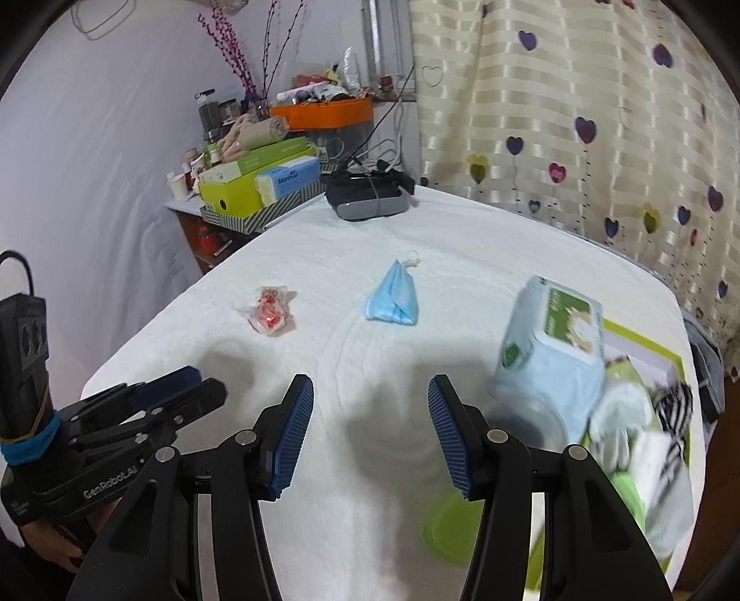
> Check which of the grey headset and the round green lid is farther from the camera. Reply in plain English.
My answer is the grey headset.
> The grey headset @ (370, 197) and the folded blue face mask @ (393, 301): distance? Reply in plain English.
It comes to 24.3 cm.
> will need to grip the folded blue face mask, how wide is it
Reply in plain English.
About 4.9 cm, judging by the image.
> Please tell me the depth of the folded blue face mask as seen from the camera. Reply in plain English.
29.6 cm.
